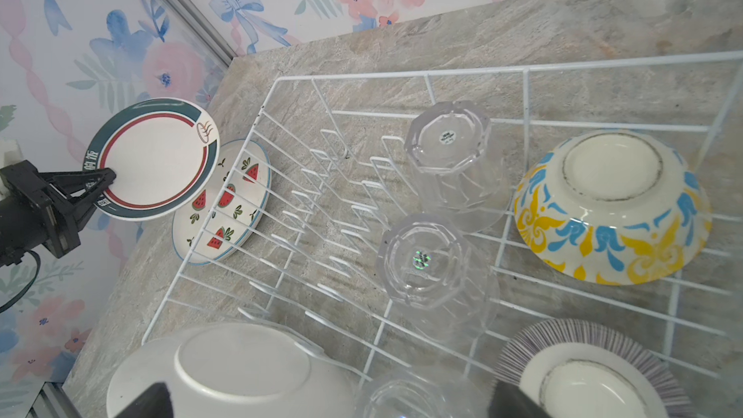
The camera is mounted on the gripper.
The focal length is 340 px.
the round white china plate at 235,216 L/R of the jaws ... left
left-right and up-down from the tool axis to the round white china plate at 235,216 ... 14 centimetres to the left and 15 centimetres down
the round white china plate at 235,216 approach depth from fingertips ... 39 centimetres
